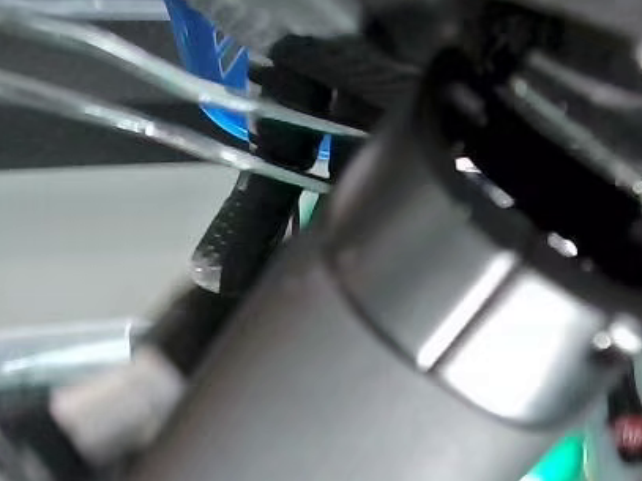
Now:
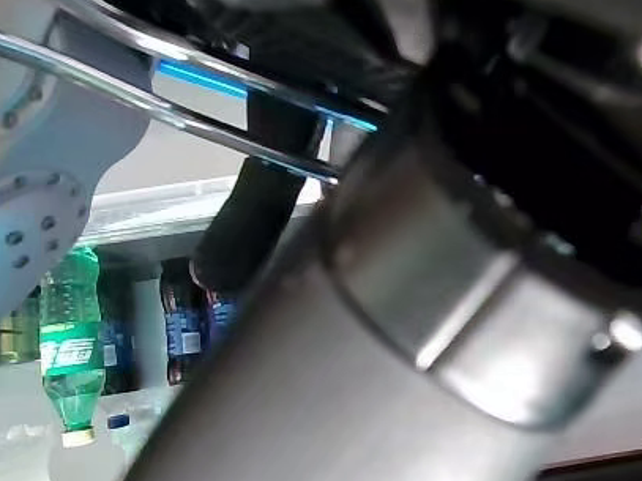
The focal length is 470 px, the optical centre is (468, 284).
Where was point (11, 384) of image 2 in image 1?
out of view
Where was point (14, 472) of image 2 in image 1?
out of view
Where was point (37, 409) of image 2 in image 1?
out of view
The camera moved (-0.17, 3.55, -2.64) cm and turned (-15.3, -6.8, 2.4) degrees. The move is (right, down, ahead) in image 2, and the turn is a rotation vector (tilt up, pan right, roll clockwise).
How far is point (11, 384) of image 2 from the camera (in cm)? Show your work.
Same point in image 1: out of view, so can't triangulate
Depth ≈ 77.4 cm
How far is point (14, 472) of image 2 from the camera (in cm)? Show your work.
Same point in image 1: out of view, so can't triangulate
Depth ≈ 75.9 cm
